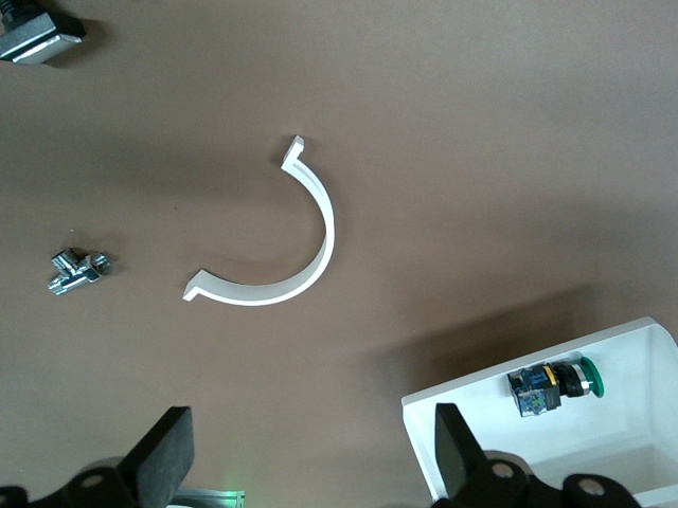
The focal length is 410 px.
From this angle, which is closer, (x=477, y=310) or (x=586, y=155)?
(x=586, y=155)

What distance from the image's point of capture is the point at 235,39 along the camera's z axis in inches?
11.97

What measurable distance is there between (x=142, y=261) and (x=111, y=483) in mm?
331

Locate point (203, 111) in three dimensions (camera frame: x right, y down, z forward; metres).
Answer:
(-0.111, -0.119, 0.329)

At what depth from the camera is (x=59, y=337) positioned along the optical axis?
0.441m

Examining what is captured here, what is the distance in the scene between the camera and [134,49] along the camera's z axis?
304 mm

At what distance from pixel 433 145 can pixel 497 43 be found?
0.089 meters

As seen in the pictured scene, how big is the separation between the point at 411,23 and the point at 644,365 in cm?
40.2

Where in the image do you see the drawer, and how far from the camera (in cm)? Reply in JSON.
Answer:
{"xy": [477, 407], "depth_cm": 45.2}

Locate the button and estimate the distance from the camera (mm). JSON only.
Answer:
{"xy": [556, 382], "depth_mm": 380}

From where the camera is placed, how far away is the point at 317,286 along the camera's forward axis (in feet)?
1.397

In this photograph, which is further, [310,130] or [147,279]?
[147,279]

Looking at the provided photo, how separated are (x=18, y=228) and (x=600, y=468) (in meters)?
0.651

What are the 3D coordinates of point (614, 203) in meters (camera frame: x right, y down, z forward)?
(0.265, -0.053, 0.395)

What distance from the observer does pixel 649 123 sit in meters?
0.355

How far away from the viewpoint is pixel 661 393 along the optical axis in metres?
0.419

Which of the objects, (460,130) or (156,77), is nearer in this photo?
(156,77)

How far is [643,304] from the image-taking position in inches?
18.32

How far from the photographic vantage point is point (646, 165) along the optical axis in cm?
37.6
